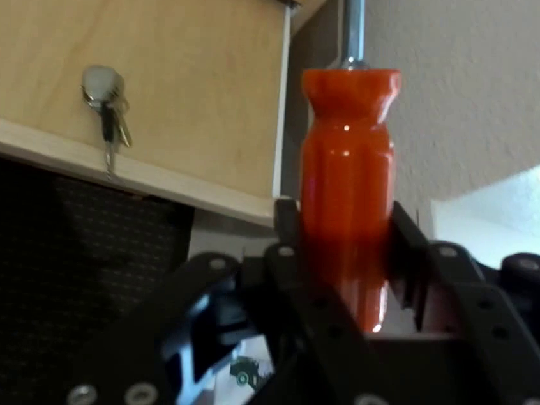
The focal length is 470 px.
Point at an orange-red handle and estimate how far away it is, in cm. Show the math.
Pixel: (348, 158)
Edge pixels: (301, 199), (392, 201)
Apparent size = sqrt((392 - 301)**2 + (201 - 199)**2) = 91 px
Real size ~ 2.7 cm
Distance = focal length * real size / apparent size = 470 * 2.7 / 91 = 13.9 cm
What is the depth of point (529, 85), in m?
0.384
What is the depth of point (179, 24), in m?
0.453
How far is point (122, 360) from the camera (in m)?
0.086
